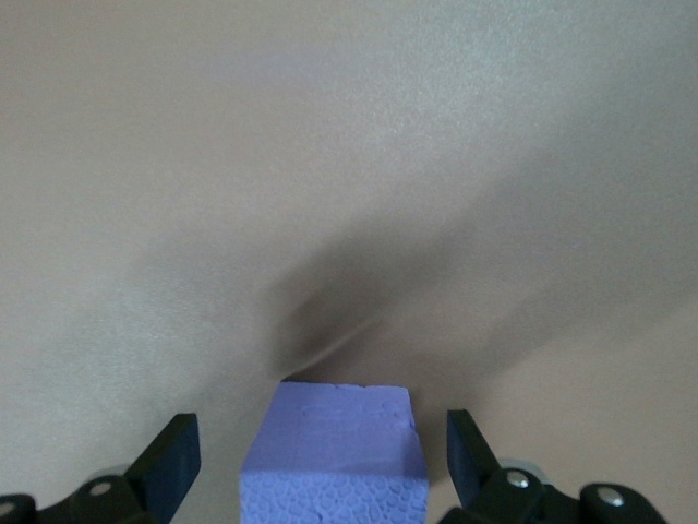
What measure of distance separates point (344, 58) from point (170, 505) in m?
0.166

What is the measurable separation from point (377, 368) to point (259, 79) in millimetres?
130

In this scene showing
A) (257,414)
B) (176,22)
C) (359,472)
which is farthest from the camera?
(257,414)

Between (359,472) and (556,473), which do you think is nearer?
(359,472)

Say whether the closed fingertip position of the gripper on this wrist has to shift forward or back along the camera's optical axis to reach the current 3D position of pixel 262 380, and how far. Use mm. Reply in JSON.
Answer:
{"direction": "forward", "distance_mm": 24}

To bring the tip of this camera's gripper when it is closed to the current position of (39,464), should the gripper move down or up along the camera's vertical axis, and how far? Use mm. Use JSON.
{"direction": "down", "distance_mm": 35}

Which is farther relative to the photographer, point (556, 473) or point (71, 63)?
point (556, 473)

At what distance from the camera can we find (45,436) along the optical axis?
0.195 metres

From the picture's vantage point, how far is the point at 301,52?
0.165m

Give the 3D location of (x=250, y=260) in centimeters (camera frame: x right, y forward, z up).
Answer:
(-4.3, 17.9, 0.1)

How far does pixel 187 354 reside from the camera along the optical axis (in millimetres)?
187

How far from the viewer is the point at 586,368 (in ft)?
0.602

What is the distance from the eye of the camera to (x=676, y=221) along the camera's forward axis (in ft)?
0.565

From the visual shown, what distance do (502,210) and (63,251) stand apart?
0.614ft

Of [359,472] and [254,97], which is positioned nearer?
[359,472]

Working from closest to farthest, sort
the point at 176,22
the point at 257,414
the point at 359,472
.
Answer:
the point at 359,472 < the point at 176,22 < the point at 257,414

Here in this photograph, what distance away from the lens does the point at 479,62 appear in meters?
0.164

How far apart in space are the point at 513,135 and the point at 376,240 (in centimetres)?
6.9

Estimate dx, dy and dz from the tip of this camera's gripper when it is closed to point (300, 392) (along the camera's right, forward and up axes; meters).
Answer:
(-0.011, 0.016, 0.005)

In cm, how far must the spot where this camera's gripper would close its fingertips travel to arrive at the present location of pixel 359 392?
2.4

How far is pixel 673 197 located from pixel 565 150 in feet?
0.161

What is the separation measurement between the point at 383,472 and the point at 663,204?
153mm

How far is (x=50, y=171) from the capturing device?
17.5 centimetres

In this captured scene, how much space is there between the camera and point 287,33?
0.164m

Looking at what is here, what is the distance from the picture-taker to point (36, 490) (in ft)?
0.655

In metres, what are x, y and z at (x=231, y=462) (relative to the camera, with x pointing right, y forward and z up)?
(-0.056, 0.195, -0.092)

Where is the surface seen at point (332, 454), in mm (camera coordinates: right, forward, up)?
(-7, 142, -64)
